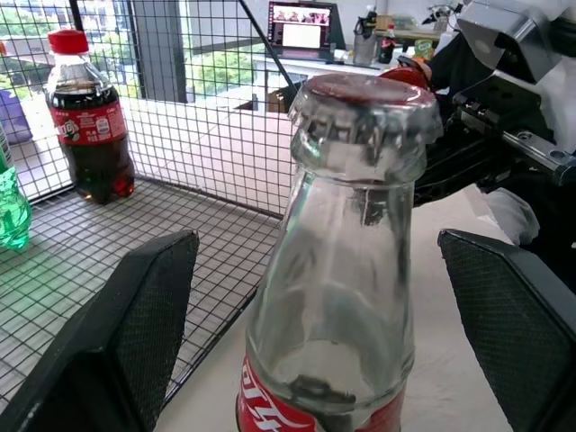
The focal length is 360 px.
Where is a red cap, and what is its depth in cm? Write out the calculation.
Location: (67, 40)
Edges: (66, 29), (69, 54)
Size in the image = √((69 - 66)² + (54 - 29)²) = 25 px
True size ≈ 2.1 cm
Distance from the camera = focal length · true size / size in the image = 360 · 2.1 / 25 = 30.2 cm
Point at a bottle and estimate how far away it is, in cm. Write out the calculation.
Location: (83, 101)
Edges: (61, 29), (113, 196)
Size in the image = √((113 - 61)² + (196 - 29)²) = 175 px
True size ≈ 15.7 cm
Distance from the camera = focal length · true size / size in the image = 360 · 15.7 / 175 = 32.3 cm
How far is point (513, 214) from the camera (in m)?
0.862
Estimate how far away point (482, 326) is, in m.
0.080
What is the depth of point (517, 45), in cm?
15.5
